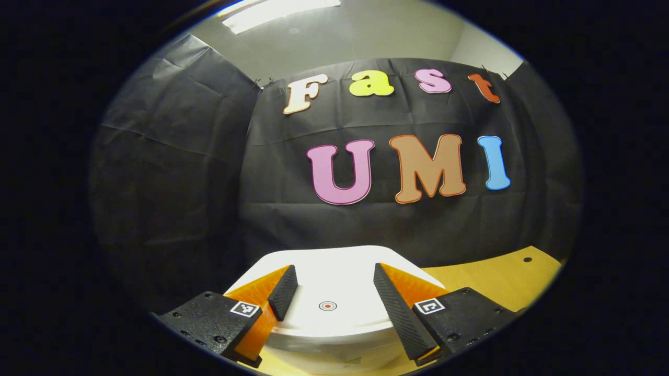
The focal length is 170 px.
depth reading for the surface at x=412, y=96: 59.9 cm.
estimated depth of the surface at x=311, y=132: 72.5 cm.
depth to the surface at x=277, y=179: 76.6 cm.
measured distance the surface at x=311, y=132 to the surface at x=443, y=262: 90.5 cm.
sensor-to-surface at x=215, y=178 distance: 59.6 cm.
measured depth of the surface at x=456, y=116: 51.6 cm.
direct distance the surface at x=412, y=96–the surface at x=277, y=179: 80.0 cm.
